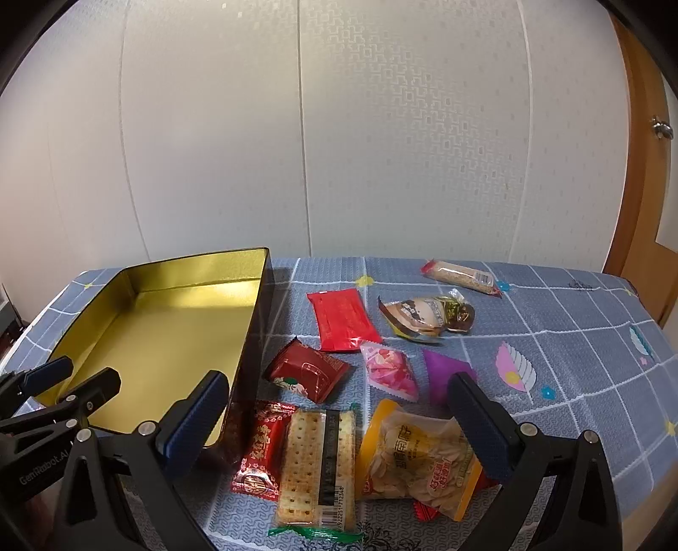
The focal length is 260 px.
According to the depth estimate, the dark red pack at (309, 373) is 198 millimeters from the camera.
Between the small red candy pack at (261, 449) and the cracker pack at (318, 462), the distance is 41 millimeters.
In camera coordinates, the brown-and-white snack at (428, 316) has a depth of 240 millimeters.
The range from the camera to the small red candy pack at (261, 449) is 150 millimeters.
